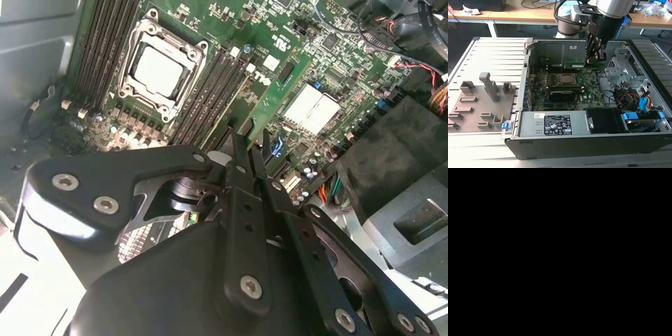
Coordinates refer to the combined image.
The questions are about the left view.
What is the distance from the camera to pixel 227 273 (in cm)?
6.6

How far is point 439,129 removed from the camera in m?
0.209

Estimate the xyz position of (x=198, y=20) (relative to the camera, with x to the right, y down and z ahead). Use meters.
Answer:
(-0.024, -0.141, 0.266)

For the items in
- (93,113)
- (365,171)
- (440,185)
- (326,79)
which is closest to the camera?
(440,185)

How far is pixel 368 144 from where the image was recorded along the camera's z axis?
10.57 inches

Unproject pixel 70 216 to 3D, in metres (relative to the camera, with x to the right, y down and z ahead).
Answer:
(-0.037, 0.012, 0.068)

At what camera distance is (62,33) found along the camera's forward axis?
26.5 cm

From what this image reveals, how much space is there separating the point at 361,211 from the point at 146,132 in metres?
0.246

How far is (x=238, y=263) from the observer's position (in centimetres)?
7.0

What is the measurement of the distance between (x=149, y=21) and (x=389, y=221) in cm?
27.7

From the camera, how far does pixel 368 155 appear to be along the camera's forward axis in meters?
0.262

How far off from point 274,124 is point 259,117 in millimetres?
156

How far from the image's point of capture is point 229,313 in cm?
6.2

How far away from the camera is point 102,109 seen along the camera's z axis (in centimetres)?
32.9

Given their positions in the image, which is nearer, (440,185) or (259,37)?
(440,185)

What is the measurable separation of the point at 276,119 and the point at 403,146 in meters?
0.128

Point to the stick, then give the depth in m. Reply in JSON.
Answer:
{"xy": [269, 105], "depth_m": 0.162}
